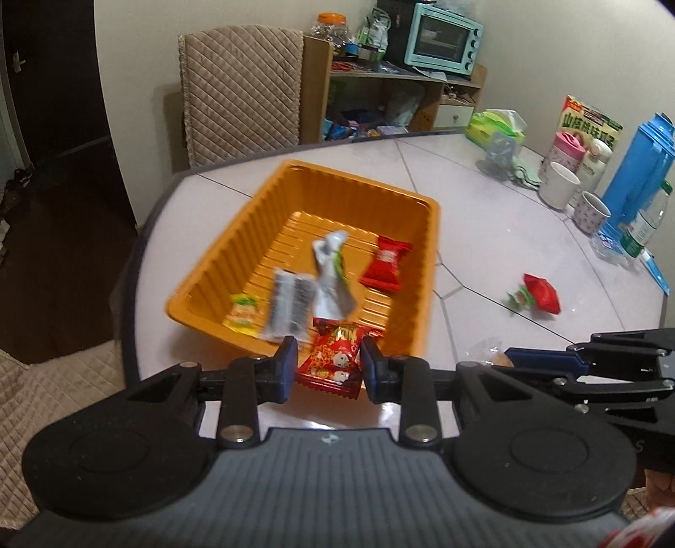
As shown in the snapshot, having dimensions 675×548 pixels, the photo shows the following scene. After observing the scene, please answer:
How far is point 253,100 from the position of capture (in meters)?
0.975

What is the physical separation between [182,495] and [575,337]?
1.608ft

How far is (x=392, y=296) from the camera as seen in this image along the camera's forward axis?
1.160 ft

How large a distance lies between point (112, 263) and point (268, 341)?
1377mm

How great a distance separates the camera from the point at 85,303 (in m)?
1.081

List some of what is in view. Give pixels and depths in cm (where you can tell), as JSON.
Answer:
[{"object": "blue jug", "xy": [646, 169]}, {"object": "green bag", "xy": [497, 127]}, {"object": "teal oven", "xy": [447, 39], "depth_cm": 108.6}, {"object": "red cartoon-printed snack packet", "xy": [333, 363], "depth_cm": 14.3}, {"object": "silver pouch", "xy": [332, 278], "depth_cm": 33.4}, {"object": "orange ribbed tray", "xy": [236, 248], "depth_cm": 31.3}]

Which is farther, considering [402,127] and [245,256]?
[402,127]

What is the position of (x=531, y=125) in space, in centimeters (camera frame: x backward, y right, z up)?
(-111.0, 91.7, 64.2)

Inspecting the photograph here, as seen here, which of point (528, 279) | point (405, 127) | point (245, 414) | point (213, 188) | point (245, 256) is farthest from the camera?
point (405, 127)

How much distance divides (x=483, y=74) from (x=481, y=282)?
1372 millimetres

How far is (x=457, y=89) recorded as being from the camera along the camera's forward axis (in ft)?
4.234

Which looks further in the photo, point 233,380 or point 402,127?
point 402,127

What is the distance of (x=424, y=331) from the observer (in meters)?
0.252

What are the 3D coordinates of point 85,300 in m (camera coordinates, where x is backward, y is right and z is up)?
(-1.089, -1.093, -0.153)

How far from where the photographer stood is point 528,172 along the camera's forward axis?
0.624m

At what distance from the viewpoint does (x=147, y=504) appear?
0.035 meters

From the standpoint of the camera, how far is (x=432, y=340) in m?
0.324

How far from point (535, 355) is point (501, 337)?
0.656ft
